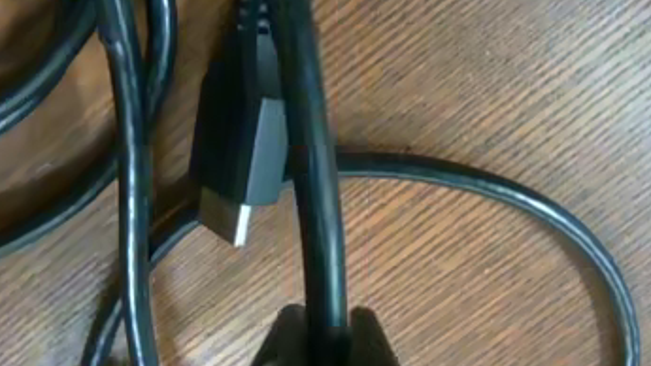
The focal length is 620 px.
- Please report the distance between the lens and the surface at (112, 142). In millimetres, please. Reply in plain English.
- The depth is 130 millimeters.
- Is the surface at (648, 293) further back in the scene than the surface at (125, 34)? True or false?
- true
- What's the range from the camera to the surface at (114, 68)? In millimetres, please. Reply in plain English.
- 112 millimeters.
- Give the depth of the surface at (325, 27) relative to the camera. In millimetres, please. Reply in plain English.
- Depth: 124 millimeters.
- What is the distance between the surface at (125, 34) and the surface at (325, 27), measured point to point? In millimetres, please. Reply in plain English.
- They're about 40 millimeters apart.
- Which sits closer to the camera, the surface at (372, 336) or the surface at (263, 308), in this frame? Reply in plain English.
- the surface at (372, 336)
